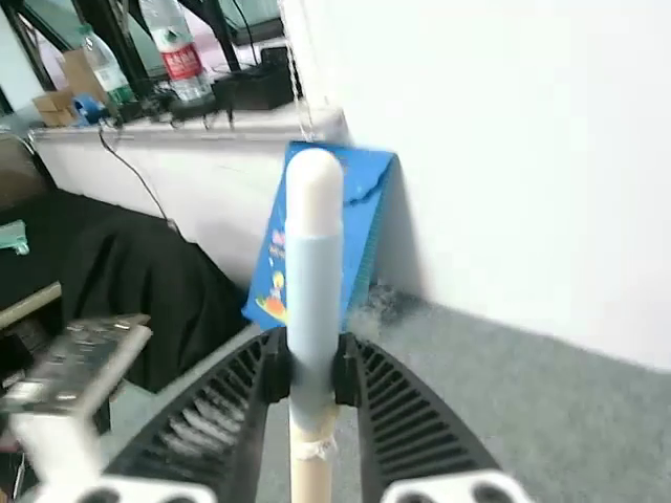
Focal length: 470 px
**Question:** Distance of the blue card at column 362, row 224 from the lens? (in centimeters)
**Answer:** 56.5 cm

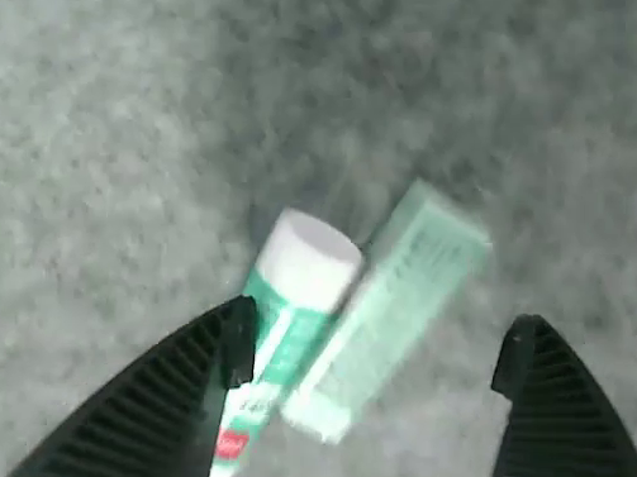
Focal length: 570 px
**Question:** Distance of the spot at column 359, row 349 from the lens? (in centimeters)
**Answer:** 12.5 cm

